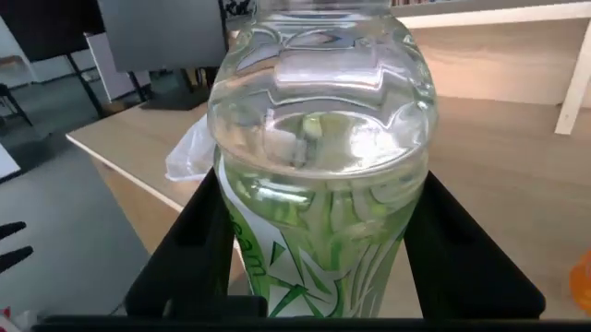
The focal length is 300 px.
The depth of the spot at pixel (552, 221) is 31.6 centimeters.
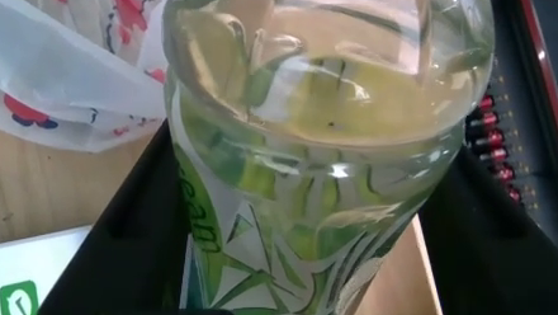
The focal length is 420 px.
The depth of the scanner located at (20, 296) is 16.2 centimeters.
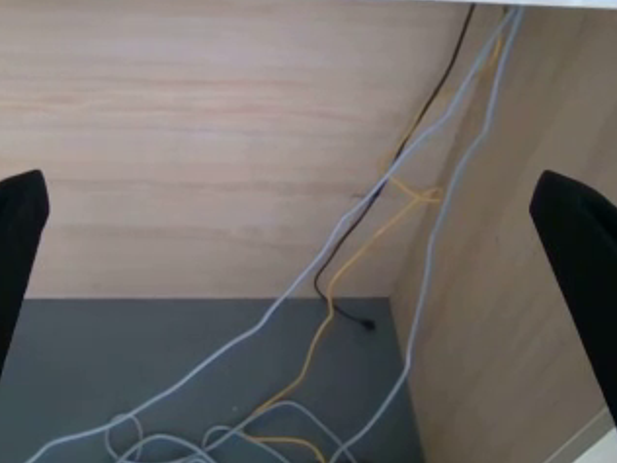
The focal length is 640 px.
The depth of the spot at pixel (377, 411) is 117.4 centimeters.
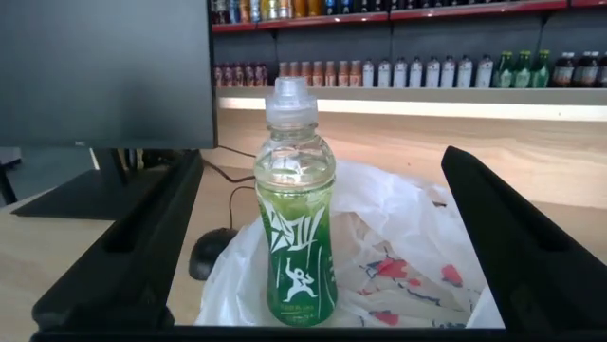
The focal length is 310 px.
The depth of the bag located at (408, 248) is 38.4 centimeters.
